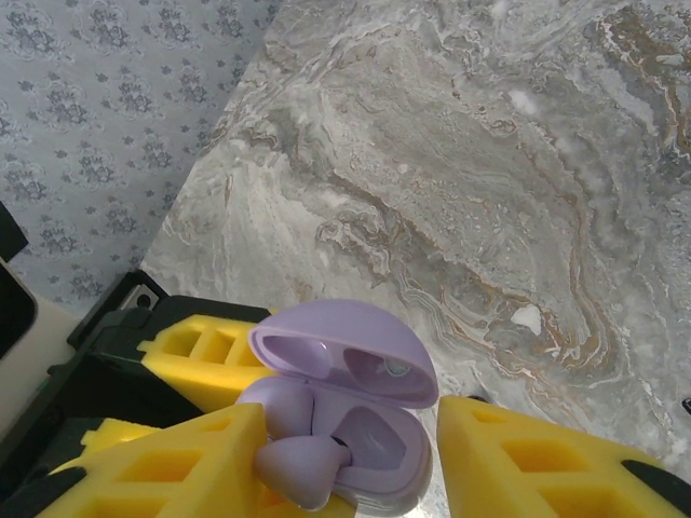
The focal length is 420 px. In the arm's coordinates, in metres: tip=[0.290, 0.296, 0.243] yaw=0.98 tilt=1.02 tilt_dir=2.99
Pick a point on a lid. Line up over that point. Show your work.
Lid: at (347, 344)
Going straight down, the gripper lands at: (358, 419)
Offset right in the picture ≈ 0.004 m
Offset up in the picture ≈ 0.015 m
Picture right, in the arm's axes = (cos(yaw), sin(yaw)) = (cos(0.98), sin(0.98)) = (0.557, 0.830)
Picture up, in the arm's axes = (-sin(yaw), cos(yaw)) = (-0.830, 0.557)
Move = offset right × picture right + offset up × picture up = 0.004 × (0.557, 0.830) + 0.015 × (-0.830, 0.557) = (-0.010, 0.012) m
Goal = tip + move = (0.290, 0.296) + (-0.010, 0.012) = (0.280, 0.308) m
Distance to move = √((-0.010)² + 0.012²) = 0.016 m
Lined up already (within 0.02 m)? 0.016 < 0.02, so yes
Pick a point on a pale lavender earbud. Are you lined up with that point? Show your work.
Pale lavender earbud: at (298, 468)
Going straight down, the gripper lands at: (358, 419)
Offset right in the picture ≈ -0.003 m
Offset up in the picture ≈ -0.009 m
Picture right, in the arm's axes = (cos(yaw), sin(yaw)) = (cos(0.98), sin(0.98)) = (0.557, 0.830)
Picture up, in the arm's axes = (-sin(yaw), cos(yaw)) = (-0.830, 0.557)
Move = offset right × picture right + offset up × picture up = -0.003 × (0.557, 0.830) + (-0.009) × (-0.830, 0.557) = (0.006, -0.008) m
Goal = tip + move = (0.290, 0.296) + (0.006, -0.008) = (0.296, 0.288) m
Distance to move = √(0.006² + (-0.008)²) = 0.010 m
Lined up (within 0.02 m)? 0.010 < 0.02, so yes
